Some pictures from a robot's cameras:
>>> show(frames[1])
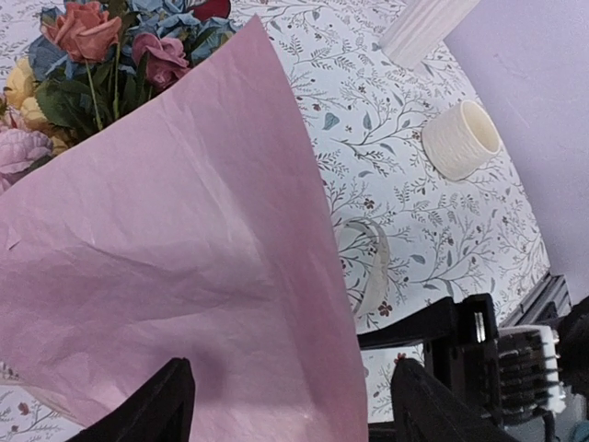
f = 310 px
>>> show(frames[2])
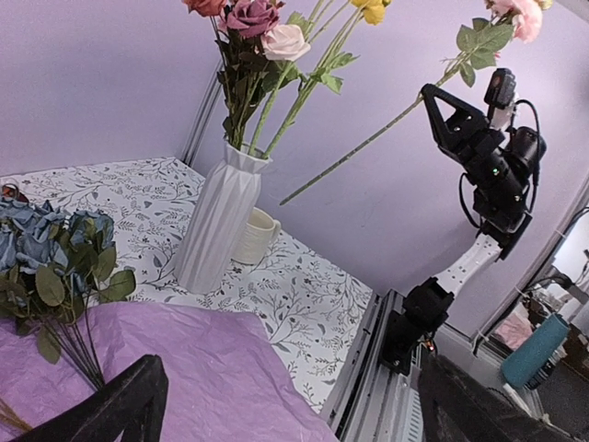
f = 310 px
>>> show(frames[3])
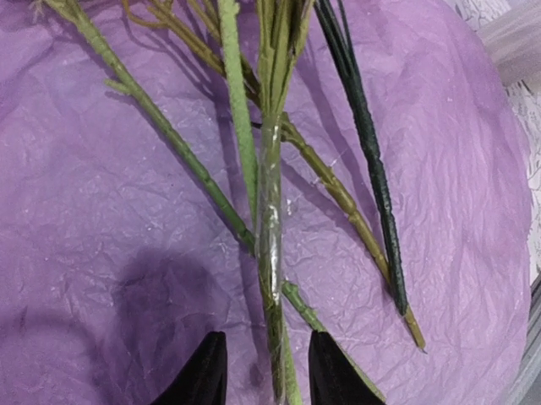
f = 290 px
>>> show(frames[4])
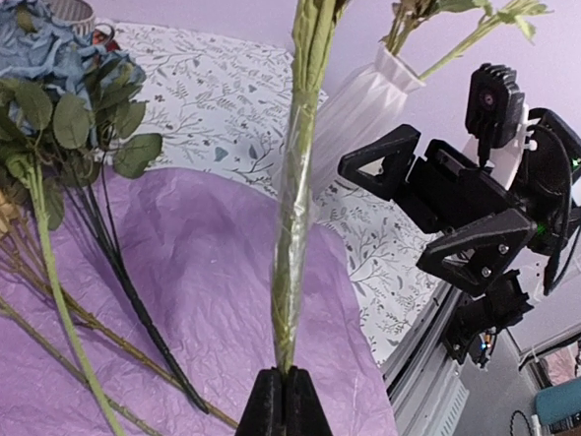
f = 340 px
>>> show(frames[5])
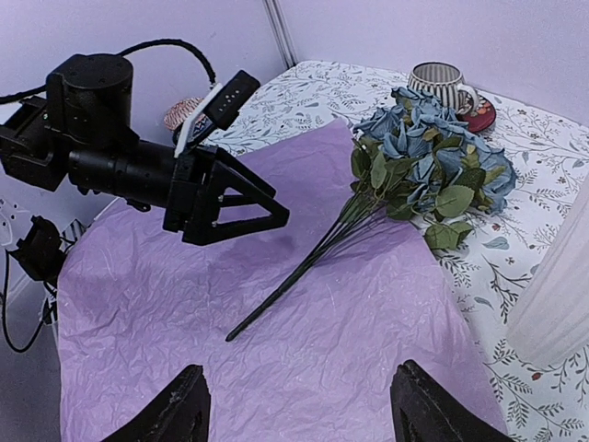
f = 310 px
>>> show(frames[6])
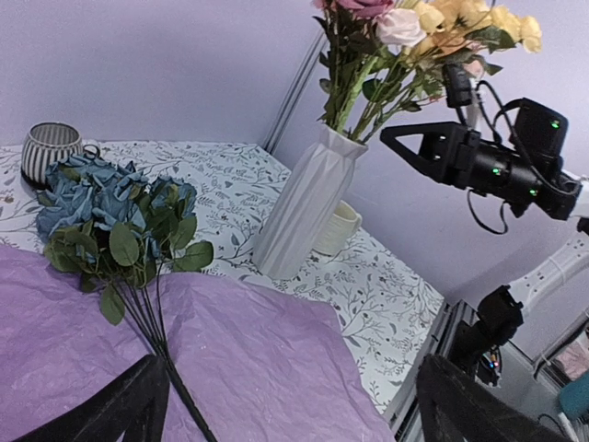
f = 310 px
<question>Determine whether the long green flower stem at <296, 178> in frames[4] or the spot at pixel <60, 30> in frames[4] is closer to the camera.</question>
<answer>The long green flower stem at <296, 178> in frames[4] is in front.</answer>
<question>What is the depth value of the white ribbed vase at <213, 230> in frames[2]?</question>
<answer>Somewhere near 0.429 meters.</answer>
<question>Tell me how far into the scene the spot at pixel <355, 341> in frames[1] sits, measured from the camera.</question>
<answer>The spot at pixel <355, 341> in frames[1] sits about 0.094 meters away.</answer>
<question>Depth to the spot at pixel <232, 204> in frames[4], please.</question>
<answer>Close to 0.360 meters.</answer>
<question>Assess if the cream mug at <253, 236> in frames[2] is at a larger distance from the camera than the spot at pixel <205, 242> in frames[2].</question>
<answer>Yes</answer>
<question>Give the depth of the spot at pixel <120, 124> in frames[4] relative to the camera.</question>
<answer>It's 0.316 meters away.</answer>
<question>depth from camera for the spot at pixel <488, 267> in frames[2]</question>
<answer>Approximately 0.685 meters.</answer>
